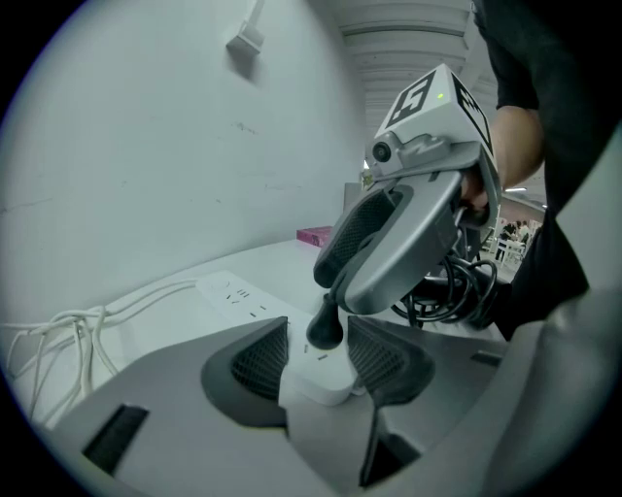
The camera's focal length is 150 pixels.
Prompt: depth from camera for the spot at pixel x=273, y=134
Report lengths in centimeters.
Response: The range from the camera to the spot at pixel x=273, y=134 is 37.8 centimeters.

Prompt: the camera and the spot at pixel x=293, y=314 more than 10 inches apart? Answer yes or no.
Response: No

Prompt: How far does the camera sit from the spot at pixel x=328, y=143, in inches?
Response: The spot at pixel x=328, y=143 is at a depth of 28.3 inches.

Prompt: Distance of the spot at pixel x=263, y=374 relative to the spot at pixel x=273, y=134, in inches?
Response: Going straight from the spot at pixel x=273, y=134 to the spot at pixel x=263, y=374 covers 20.9 inches.

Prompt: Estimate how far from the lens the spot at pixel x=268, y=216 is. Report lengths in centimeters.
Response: The distance between the lens and the spot at pixel x=268, y=216 is 44.1 centimeters.

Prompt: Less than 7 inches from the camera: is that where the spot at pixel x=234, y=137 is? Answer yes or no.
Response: No

